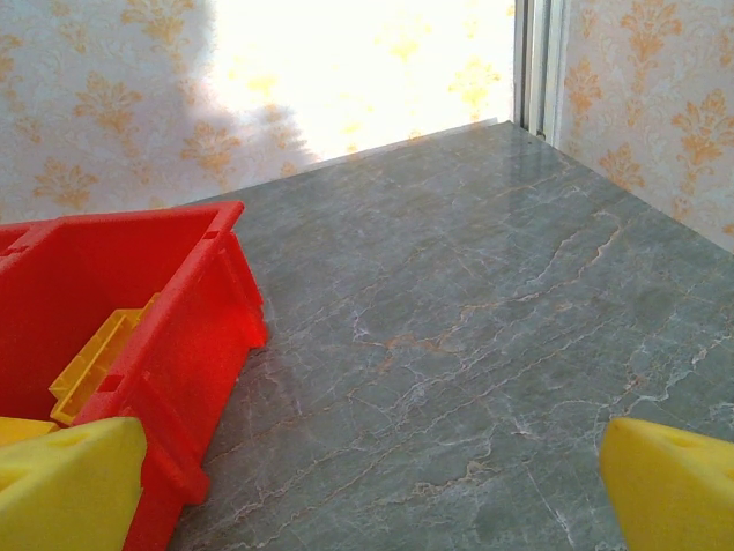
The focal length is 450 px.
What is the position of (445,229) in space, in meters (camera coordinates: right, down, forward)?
(0.058, -0.034, 0.333)

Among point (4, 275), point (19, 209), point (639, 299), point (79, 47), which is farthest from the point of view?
point (19, 209)

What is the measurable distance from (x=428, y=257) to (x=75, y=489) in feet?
0.838

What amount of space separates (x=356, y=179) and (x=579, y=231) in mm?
204

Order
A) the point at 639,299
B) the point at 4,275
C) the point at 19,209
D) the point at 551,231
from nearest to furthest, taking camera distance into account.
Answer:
the point at 4,275
the point at 639,299
the point at 551,231
the point at 19,209

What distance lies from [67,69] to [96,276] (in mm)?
229

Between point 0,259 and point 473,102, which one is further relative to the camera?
point 473,102

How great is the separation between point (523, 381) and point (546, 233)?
0.130 m

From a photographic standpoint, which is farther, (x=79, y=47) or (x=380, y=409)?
(x=79, y=47)

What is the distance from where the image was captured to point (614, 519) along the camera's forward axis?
0.535 feet

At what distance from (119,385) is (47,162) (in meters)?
0.380

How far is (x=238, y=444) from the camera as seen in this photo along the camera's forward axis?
21.6 centimetres

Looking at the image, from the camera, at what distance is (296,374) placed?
0.244m

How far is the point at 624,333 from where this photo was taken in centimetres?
22.9

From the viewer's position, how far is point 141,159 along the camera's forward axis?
0.443 meters

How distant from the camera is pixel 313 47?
42.4cm

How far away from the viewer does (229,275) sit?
22.5 cm

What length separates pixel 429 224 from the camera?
1.117 feet

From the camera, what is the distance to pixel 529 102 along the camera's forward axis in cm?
48.5

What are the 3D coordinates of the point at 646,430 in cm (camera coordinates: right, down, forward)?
(5.2, 2.9, 8.2)

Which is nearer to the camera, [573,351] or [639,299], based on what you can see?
[573,351]

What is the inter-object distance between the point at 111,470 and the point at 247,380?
16.6cm

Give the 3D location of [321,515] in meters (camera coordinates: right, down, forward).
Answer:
(-0.018, 0.097, 0.182)
